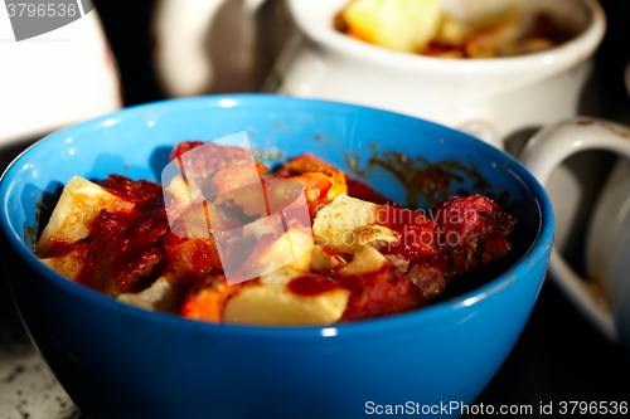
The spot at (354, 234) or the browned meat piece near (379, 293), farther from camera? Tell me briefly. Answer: That would be the spot at (354, 234).
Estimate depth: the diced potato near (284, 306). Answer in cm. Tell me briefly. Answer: Maybe 17.9 centimeters.
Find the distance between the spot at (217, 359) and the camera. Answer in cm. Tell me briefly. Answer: About 16.5 centimeters from the camera.
